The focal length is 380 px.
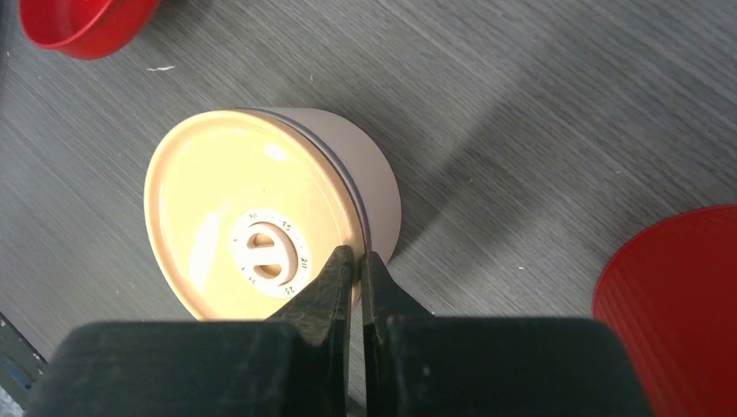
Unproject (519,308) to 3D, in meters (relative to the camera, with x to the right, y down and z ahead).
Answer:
(0.085, 0.052, 0.205)

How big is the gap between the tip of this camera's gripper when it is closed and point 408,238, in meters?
0.073

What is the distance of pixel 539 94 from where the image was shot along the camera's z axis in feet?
0.570

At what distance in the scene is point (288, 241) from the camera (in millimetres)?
152

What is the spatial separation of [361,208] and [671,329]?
0.359 ft

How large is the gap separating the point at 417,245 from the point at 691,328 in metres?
0.126

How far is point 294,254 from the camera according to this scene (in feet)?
0.503

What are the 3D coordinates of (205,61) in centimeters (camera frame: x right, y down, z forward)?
(-9.9, -9.5, 23.4)

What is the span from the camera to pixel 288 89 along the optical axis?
0.218 metres

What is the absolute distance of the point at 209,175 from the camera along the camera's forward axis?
0.513ft

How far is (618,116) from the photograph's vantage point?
165mm

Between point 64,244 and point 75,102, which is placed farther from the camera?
point 64,244

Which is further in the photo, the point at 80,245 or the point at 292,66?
the point at 80,245

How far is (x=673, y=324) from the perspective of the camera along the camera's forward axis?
0.391 ft

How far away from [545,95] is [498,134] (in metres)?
0.027

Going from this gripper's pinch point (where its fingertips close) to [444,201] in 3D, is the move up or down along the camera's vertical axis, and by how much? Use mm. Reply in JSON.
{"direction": "up", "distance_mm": 24}

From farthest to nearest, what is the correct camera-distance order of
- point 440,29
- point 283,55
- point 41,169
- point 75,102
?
point 41,169 > point 75,102 > point 283,55 > point 440,29

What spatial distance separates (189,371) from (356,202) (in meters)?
0.113

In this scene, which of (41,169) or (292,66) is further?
(41,169)

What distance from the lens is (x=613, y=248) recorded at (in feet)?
0.591

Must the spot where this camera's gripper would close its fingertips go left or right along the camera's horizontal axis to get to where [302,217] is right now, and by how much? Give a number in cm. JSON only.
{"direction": "left", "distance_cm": 2.1}

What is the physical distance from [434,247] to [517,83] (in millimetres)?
94

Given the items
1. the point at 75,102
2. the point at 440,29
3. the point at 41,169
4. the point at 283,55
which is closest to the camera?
the point at 440,29

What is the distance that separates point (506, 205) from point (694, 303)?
0.289 feet

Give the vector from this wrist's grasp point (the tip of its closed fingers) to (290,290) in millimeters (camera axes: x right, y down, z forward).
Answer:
(-28, 15, 10)

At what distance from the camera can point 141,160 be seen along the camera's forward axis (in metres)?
0.277

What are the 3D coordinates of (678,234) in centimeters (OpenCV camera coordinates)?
(13.0, 0.9, 15.3)
